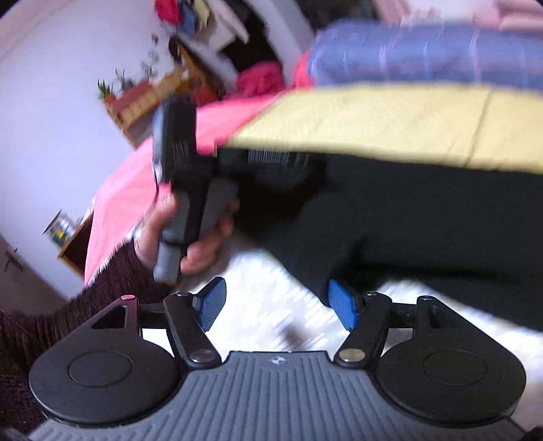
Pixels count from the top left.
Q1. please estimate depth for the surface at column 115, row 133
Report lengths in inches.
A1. 61.8

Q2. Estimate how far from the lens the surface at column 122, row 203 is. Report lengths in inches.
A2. 21.2

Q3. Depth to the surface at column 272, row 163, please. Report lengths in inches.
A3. 9.0

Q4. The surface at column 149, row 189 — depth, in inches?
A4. 21.8

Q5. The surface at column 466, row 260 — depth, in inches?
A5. 5.5

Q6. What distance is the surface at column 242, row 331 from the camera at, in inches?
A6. 8.1

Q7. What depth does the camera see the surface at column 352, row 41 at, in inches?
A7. 33.0

